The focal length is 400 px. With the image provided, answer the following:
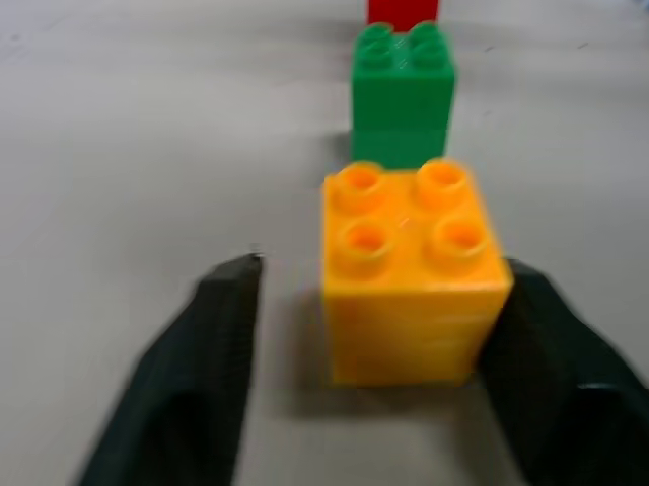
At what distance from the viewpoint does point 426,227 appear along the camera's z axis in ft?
0.257

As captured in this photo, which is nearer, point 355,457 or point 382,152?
point 355,457

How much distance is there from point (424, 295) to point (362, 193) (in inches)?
0.93

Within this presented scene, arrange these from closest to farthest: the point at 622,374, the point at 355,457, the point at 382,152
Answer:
the point at 622,374 → the point at 355,457 → the point at 382,152

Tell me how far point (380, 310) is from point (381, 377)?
2.4 cm

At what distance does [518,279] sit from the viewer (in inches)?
3.12

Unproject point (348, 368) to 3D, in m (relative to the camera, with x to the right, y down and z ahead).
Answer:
(0.005, 0.027, 0.086)

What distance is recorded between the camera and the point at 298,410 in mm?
91

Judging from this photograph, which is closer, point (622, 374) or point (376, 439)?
point (622, 374)

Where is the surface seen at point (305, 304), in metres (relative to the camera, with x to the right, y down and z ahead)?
(-0.006, 0.017, 0.109)

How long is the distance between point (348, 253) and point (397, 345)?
0.078 ft

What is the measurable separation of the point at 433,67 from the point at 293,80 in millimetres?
96

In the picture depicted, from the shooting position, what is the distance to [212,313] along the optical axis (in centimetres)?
7.3

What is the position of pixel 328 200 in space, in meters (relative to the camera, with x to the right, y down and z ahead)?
(0.000, -0.009, 0.085)

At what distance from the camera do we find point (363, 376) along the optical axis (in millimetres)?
88

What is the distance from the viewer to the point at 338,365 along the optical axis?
86mm

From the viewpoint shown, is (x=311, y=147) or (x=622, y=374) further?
(x=311, y=147)

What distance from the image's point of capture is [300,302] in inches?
4.30

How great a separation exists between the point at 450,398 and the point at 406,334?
25 millimetres

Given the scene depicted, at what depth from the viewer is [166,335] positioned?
69 mm

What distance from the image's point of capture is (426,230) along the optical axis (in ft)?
0.255

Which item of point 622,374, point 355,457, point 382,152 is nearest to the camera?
point 622,374
